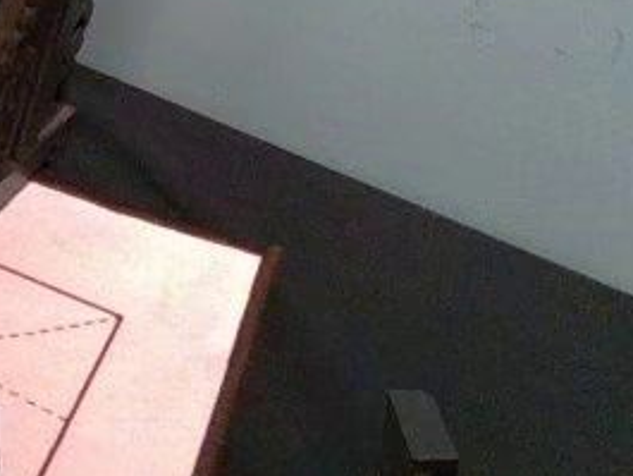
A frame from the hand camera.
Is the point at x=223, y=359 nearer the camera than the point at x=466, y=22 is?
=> yes
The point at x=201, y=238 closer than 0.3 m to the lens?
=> no
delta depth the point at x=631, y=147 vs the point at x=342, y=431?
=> by 0.127 m
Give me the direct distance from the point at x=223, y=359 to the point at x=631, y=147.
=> Best guess: 0.227 m.
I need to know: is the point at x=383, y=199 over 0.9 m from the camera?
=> no
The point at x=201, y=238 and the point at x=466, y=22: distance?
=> That's roughly 0.157 m.
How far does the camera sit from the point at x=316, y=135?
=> Maybe 0.452 m.
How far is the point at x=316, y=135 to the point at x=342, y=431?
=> ~0.174 m
